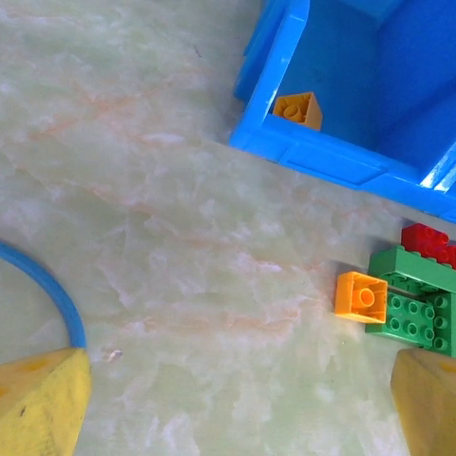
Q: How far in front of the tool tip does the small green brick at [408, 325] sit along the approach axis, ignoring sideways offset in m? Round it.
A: 0.14
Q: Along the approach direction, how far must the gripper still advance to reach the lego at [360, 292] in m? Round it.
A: 0.15
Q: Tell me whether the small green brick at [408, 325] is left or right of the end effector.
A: right
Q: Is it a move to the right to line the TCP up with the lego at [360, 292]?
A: Yes
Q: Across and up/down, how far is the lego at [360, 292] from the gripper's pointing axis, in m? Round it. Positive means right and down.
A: (0.09, 0.10)
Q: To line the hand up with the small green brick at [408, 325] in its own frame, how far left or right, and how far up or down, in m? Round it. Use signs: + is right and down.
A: (0.12, 0.13)
